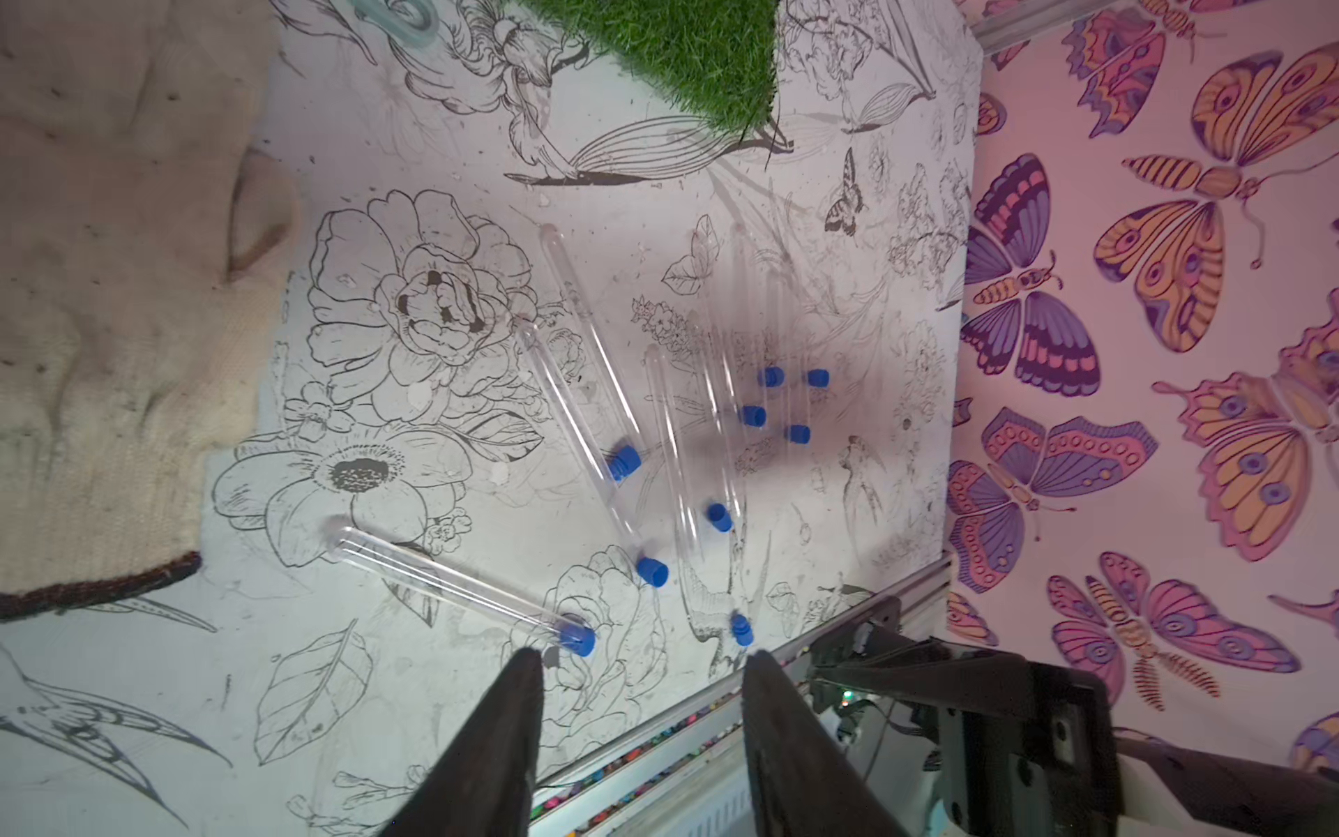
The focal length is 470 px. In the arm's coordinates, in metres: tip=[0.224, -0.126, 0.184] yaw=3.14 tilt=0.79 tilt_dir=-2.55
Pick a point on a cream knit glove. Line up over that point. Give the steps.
Cream knit glove: at (109, 289)
Going straight down, the gripper lands at: (415, 503)
Error right in the picture ≈ -0.094 m
Error up in the picture ≈ 0.086 m
Picture right, in the arm's axes = (cos(yaw), sin(yaw)) = (cos(3.14), sin(3.14)) = (-1.000, 0.002)
Picture up, in the arm's axes = (-sin(yaw), cos(yaw)) = (-0.002, -1.000)
Move = error right × picture right + error up × picture up = -0.094 × (-1.000, 0.002) + 0.086 × (-0.002, -1.000) = (0.094, -0.086) m
Target = tip + move = (0.224, -0.126) + (0.094, -0.086) = (0.318, -0.212) m
Distance to move = √(0.094² + (-0.086)²) = 0.127 m
Already lined up (within 0.02 m)? 0.127 ≥ 0.02, so no
